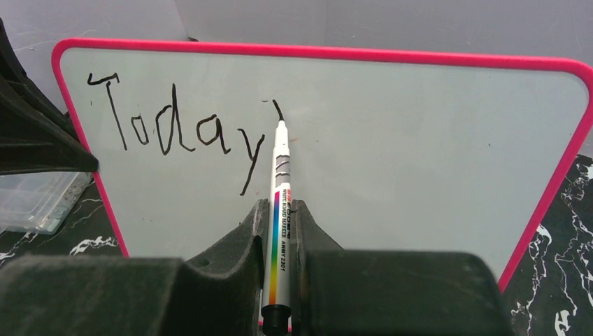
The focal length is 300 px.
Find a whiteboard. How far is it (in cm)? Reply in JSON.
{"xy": [437, 136], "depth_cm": 18.2}
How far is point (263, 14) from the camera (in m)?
0.635
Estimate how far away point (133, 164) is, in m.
0.250
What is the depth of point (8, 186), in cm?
43.4
